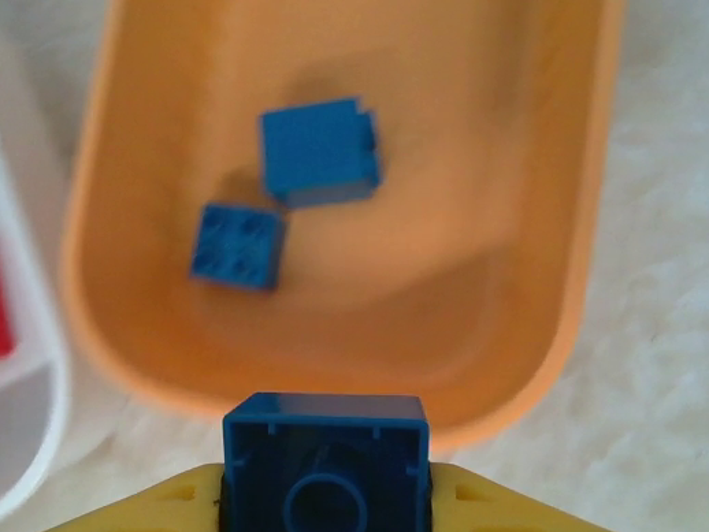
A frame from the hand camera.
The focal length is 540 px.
The white tub located at (22, 424) vs the orange tub located at (570, 301): is the first one farther from the camera? (Y/N)
Answer:
Y
What's the z-distance of point (423, 2) from the camera?
Answer:
about 9.4 in
Tell me how far into the scene point (372, 457) sits, measured from the camera.
Answer:
about 3.1 in
